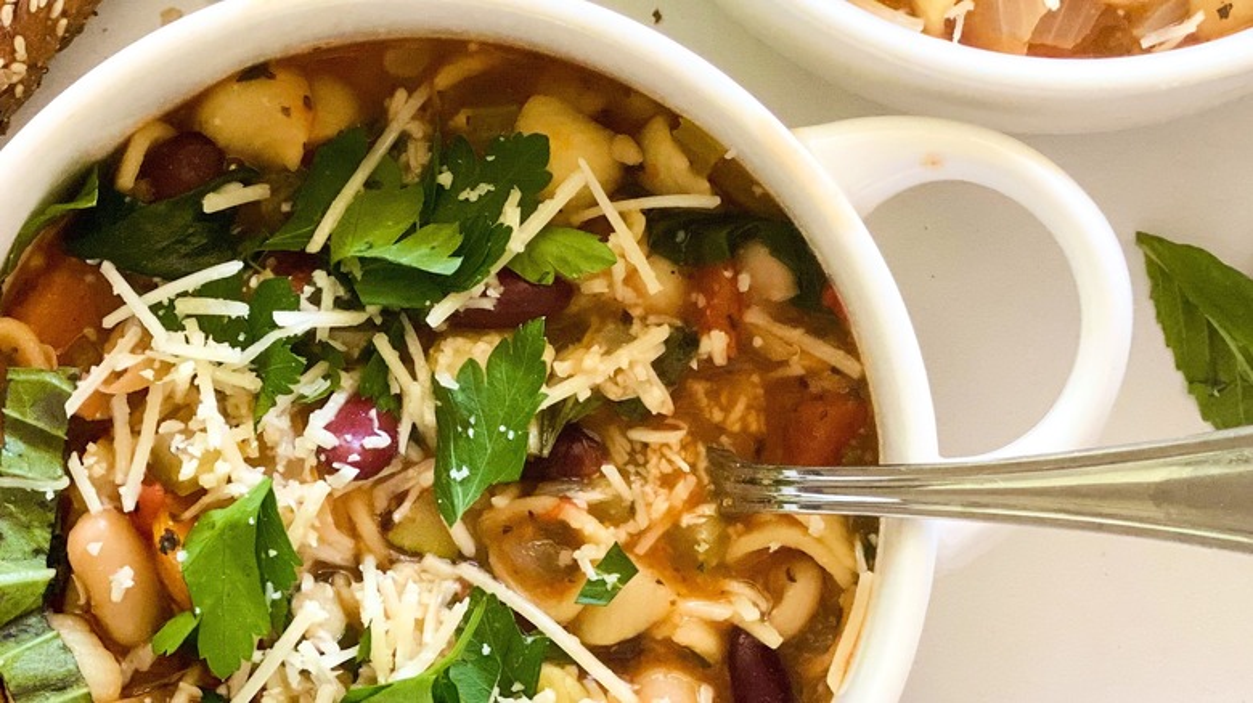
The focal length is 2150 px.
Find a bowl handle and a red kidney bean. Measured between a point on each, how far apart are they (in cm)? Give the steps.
Bowl handle: at (1049, 201), depth ≈ 27.8 cm
Red kidney bean: at (518, 304), depth ≈ 29.2 cm
Offset across the image ≈ 7.1 cm
Depth offset = 29.2 - 27.8 = 1.4 cm
Total distance = √(offset across the image² + depth offset²) = √(7.1² + 1.4²) = 7.2 cm
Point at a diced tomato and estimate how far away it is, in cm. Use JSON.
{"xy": [810, 424], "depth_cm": 30.2}
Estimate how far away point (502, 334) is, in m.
0.296
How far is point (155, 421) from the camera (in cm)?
28.5
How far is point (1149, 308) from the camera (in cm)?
33.3
